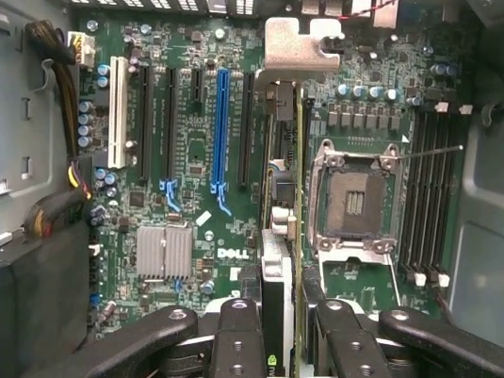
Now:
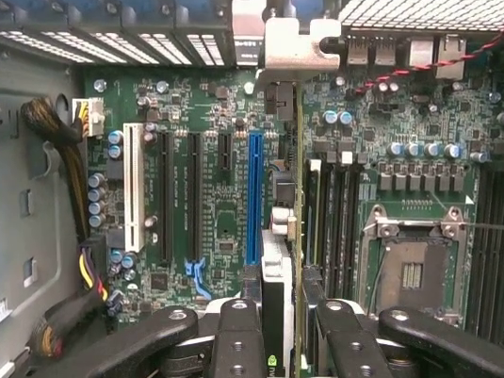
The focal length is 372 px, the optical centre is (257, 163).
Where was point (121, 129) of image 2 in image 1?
[108, 63]
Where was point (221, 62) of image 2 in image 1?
[196, 8]
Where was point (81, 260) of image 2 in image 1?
[70, 170]
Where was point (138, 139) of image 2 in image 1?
[122, 71]
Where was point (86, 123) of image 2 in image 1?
[79, 52]
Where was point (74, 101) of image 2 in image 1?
[70, 33]
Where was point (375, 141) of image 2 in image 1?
[325, 84]
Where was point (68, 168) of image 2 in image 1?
[62, 91]
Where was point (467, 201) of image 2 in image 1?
[403, 139]
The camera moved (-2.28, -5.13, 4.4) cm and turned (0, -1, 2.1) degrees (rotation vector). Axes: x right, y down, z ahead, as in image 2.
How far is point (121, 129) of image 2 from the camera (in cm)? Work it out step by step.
In image 1: (108, 63)
Lens distortion: small
Corrected for the turn = (108, 63) rotated by (0, 1, -2.1) degrees = (112, 69)
Shift in y = 69 - 129 = -60 px
Pixels from centre = 69 - 163 = -94 px
Depth = (focal length × move down - pixels from centre × move ahead) / shift = (372 × (-5.13) - (-94) × 4.4) / (-60) = (-1908.36 - (-413.6)) / (-60) = -1494.76 / (-60) = 24.9 cm
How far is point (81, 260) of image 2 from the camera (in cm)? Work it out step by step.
In image 1: (70, 170)
Lens distortion: small
Corrected for the turn = (70, 170) rotated by (0, 1, -2.1) degrees = (78, 177)
Shift in y = 177 - 260 = -83 px
Pixels from centre = 177 - 163 = 14 px
Depth = (focal length × move down - pixels from centre × move ahead) / shift = (372 × (-5.13) - 14 × 4.4) / (-83) = (-1908.36 - 61.6) / (-83) = -1969.96 / (-83) = 23.7 cm
